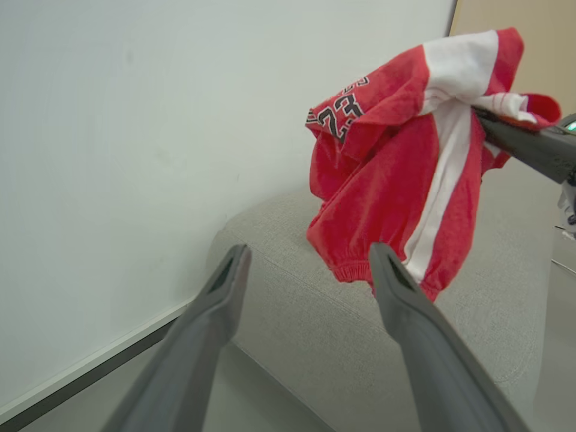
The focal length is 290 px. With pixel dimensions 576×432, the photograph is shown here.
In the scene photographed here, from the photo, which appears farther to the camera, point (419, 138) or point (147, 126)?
point (147, 126)

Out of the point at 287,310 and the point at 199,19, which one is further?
the point at 199,19

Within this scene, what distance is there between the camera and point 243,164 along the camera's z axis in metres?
0.74

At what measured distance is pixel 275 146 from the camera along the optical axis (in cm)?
78.5

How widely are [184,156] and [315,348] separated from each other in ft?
1.49

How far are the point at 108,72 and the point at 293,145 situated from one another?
0.47 m

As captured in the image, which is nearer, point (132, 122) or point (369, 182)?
point (369, 182)

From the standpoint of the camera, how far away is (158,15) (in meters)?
0.49

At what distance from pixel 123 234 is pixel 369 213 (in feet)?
1.74

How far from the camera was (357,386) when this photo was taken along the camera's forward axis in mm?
367

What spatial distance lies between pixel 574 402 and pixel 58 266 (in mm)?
1081

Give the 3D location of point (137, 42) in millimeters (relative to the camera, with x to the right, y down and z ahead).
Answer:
(-241, -279, 481)

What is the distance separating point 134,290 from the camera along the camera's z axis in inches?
25.02

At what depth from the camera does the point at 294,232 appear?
51.3 cm

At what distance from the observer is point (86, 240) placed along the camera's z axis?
0.53m

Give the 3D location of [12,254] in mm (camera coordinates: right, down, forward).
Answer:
(-423, 58, 449)

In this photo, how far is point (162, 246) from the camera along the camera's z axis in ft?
2.14

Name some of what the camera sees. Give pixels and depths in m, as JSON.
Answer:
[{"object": "hanging garment", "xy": [386, 179], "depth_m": 0.191}]
